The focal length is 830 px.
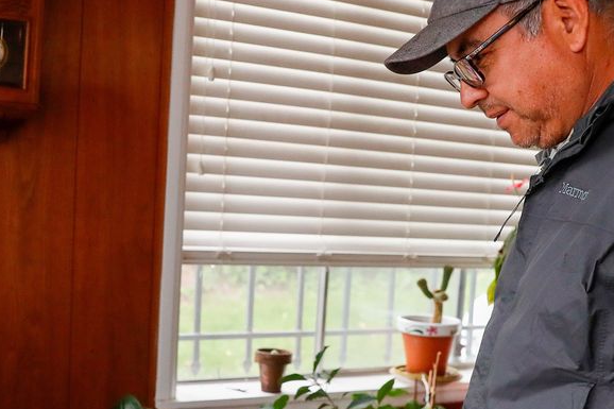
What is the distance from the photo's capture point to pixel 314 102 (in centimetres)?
241

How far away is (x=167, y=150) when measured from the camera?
215 centimetres

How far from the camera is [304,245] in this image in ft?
7.87

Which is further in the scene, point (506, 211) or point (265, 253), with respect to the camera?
point (506, 211)

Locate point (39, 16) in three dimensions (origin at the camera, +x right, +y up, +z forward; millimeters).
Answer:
(-590, 412, 1851)

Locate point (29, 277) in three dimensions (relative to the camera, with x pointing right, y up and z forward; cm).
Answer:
(-68, -18, 200)

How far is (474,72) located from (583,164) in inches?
8.4

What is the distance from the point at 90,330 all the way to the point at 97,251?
206mm

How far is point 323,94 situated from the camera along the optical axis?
243 centimetres

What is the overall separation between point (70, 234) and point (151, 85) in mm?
433

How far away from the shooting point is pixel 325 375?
2271mm

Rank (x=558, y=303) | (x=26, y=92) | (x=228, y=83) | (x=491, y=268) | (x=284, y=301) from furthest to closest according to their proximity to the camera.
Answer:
(x=284, y=301)
(x=491, y=268)
(x=228, y=83)
(x=26, y=92)
(x=558, y=303)

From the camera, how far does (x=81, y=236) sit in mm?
2058

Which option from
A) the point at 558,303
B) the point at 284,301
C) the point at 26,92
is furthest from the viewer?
the point at 284,301

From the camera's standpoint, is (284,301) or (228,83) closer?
(228,83)

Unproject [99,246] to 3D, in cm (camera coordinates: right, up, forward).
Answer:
(-53, -11, 208)

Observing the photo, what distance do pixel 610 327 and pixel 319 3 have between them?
158 centimetres

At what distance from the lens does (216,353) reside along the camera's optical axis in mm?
4917

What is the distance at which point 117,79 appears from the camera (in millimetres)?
2092

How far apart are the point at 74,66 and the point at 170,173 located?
0.35 m

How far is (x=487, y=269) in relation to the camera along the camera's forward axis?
2.84 m

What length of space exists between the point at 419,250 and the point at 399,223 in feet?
0.39

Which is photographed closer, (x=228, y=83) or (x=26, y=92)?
(x=26, y=92)
